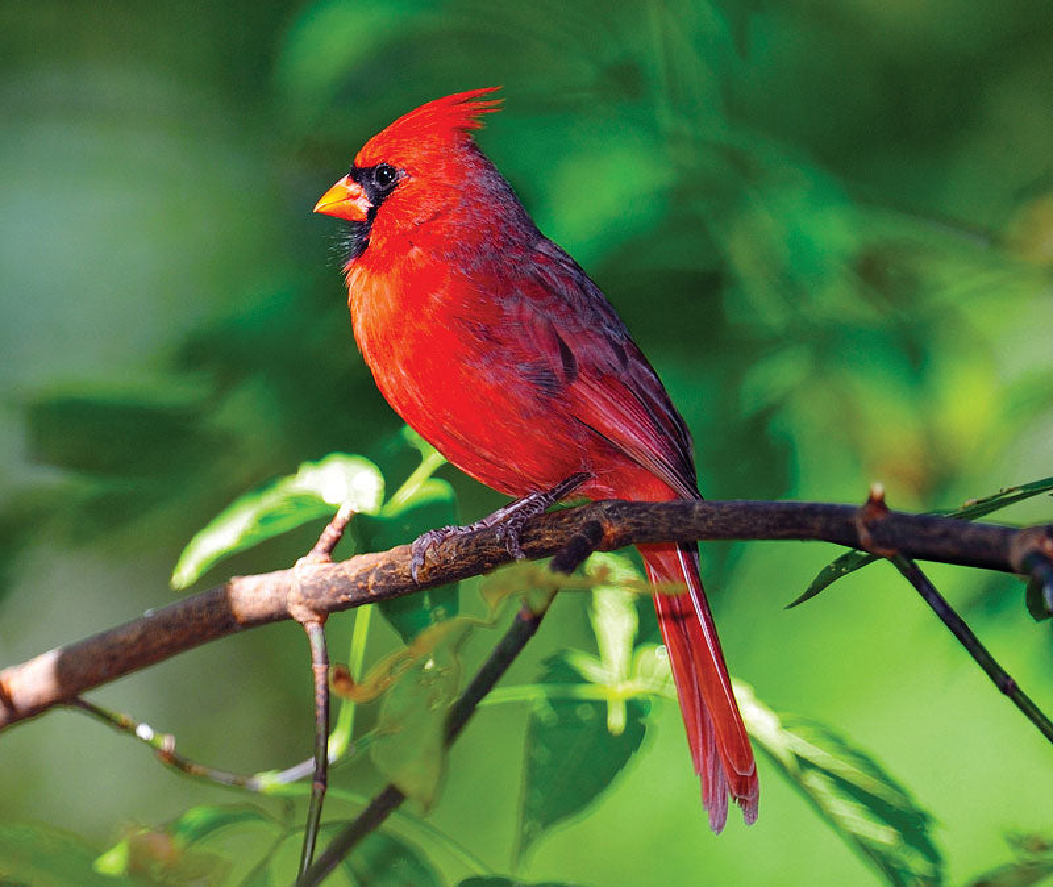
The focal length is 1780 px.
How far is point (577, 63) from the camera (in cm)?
68.8
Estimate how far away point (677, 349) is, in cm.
70.3
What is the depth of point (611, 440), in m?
0.622
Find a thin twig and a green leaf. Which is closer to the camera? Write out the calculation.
Thin twig: at (462, 703), depth ~ 40.1 cm
Green leaf: at (848, 792), depth ~ 48.8 cm
Compare the depths: 40.1 < 48.8
Answer: thin twig
